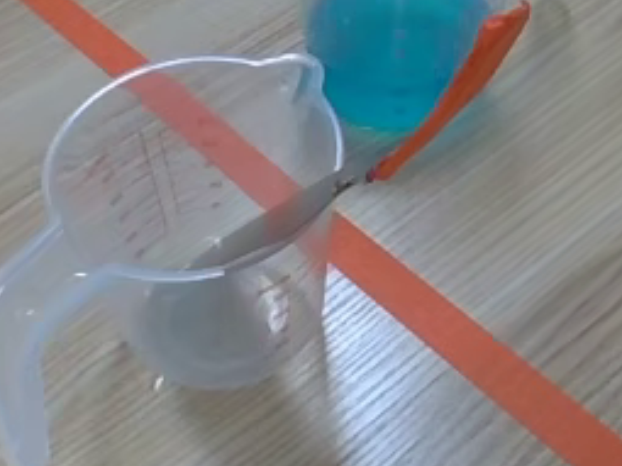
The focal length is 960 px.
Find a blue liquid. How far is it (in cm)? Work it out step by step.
Pixel: (389, 40)
Opposite edges: (315, 54), (467, 54)
Size in pixels = 467 - 315 = 152 px
Actual size ≈ 6.0 cm
Distance = focal length * actual size / size in pixels = 960 * 6.0 / 152 = 37.9 cm
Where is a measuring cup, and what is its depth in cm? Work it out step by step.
Pixel: (140, 193)
Opposite edges: (90, 102), (220, 386)
Size in pixels = sqrt((220 - 90)^2 + (386 - 102)^2) = 312 px
Actual size ≈ 10.8 cm
Distance = focal length * actual size / size in pixels = 960 * 10.8 / 312 = 33.2 cm
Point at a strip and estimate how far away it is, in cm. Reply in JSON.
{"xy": [530, 398], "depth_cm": 33.2}
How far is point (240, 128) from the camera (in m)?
0.33
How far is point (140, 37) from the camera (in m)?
0.47
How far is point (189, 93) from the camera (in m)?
0.33
